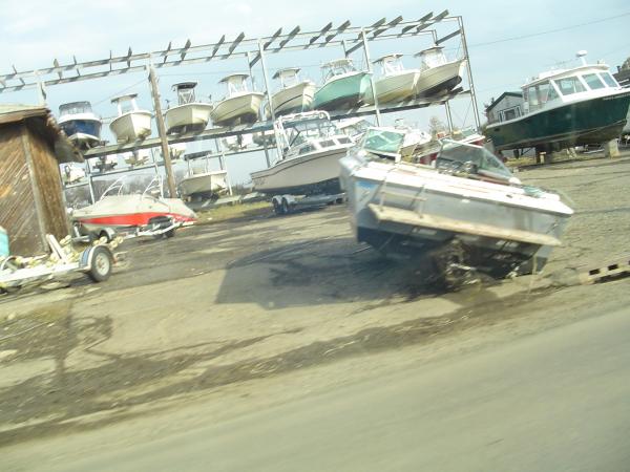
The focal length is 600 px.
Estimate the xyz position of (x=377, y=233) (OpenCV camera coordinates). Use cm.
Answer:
(81, -3, 779)

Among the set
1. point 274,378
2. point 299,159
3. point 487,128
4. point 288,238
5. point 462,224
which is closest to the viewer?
point 274,378

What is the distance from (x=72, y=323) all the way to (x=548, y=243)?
647 cm

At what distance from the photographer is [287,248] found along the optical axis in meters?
12.3

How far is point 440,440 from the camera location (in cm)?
382

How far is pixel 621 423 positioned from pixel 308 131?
19.0 m

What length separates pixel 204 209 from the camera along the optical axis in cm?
3130

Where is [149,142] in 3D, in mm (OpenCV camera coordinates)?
(-8478, -4818, 30812)

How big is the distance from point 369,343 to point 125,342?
303 cm

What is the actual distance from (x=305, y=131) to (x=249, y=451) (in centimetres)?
1862

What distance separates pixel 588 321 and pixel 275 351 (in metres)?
3.17

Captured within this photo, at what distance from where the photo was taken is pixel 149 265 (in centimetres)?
1305

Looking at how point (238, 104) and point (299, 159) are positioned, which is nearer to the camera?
point (299, 159)

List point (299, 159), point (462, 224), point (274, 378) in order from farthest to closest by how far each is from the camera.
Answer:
point (299, 159) → point (462, 224) → point (274, 378)

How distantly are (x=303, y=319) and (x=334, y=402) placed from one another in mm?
2604

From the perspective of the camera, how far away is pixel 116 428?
4.86 metres

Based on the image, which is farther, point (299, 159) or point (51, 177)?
point (299, 159)

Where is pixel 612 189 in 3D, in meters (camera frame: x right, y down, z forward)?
(6.90, -1.08, 13.94)

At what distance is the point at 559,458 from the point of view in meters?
3.41

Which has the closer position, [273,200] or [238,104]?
[273,200]

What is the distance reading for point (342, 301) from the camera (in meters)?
7.93

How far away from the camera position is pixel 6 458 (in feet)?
14.8

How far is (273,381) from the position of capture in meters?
5.52
